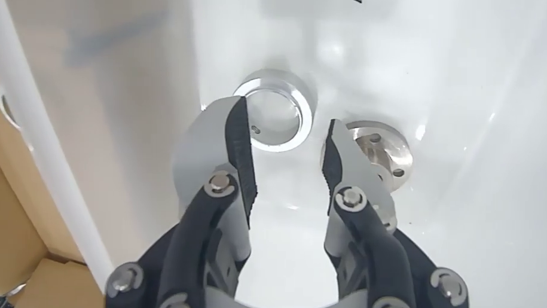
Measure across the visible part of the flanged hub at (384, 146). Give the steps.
Actual size ≈ 4.4 cm
Edges: (367, 121), (407, 179)
Size in pixels = √((407 − 367)² + (179 − 121)²) = 70 px
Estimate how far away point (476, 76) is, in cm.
14.6
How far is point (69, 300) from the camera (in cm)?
30.4
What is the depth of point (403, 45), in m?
0.145
